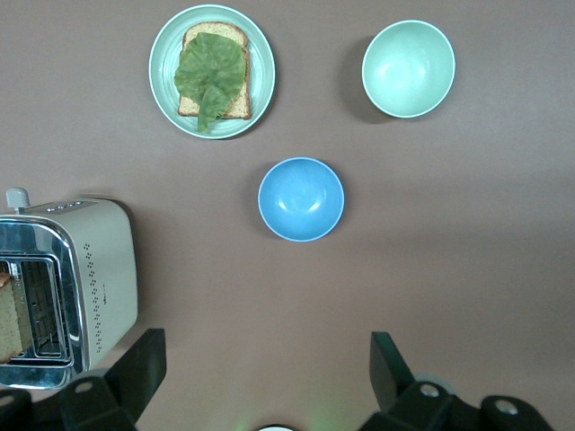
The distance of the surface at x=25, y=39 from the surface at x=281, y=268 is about 0.57 m.
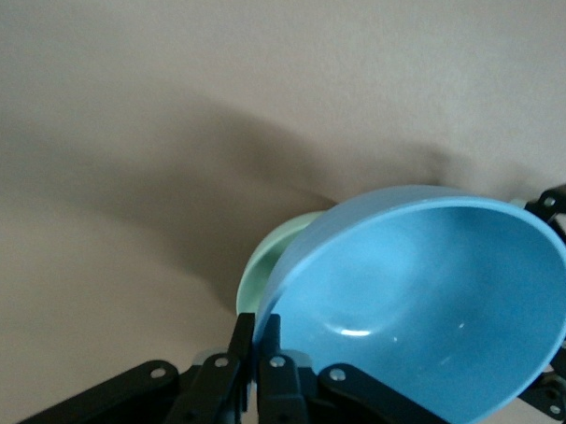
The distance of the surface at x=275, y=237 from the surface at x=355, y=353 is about 0.09 m.
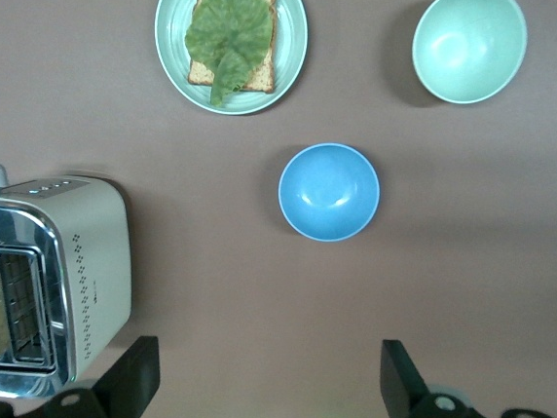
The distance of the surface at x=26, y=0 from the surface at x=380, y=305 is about 0.67 m.
